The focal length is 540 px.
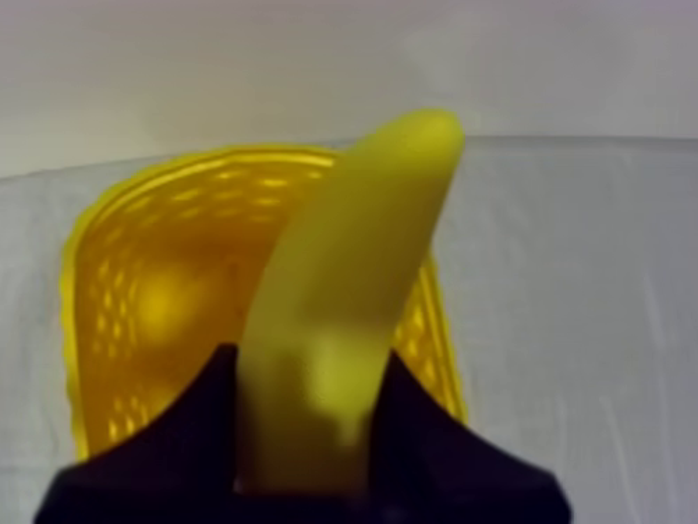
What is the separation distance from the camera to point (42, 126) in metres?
0.294

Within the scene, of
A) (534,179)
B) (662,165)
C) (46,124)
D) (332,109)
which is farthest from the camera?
(662,165)

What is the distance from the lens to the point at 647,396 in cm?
39.7

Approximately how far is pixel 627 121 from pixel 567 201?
0.356ft

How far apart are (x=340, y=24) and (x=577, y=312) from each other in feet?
0.914

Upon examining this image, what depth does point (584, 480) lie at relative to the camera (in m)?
0.365

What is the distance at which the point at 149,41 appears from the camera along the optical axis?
0.835 feet

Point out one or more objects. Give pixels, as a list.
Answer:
- banana (343, 293)

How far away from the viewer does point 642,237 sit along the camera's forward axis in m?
0.436

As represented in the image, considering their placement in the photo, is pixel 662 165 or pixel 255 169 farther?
pixel 662 165

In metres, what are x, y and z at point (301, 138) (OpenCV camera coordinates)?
(-0.034, -0.089, 0.384)

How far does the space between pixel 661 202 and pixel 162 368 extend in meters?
0.450

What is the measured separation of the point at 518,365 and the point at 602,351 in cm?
8.2

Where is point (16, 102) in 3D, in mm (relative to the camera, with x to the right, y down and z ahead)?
(-196, -95, 266)

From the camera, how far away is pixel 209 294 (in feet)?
1.100

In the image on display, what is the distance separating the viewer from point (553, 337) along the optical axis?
0.389 m

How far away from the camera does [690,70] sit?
14.25 inches

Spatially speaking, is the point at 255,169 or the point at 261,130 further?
the point at 261,130
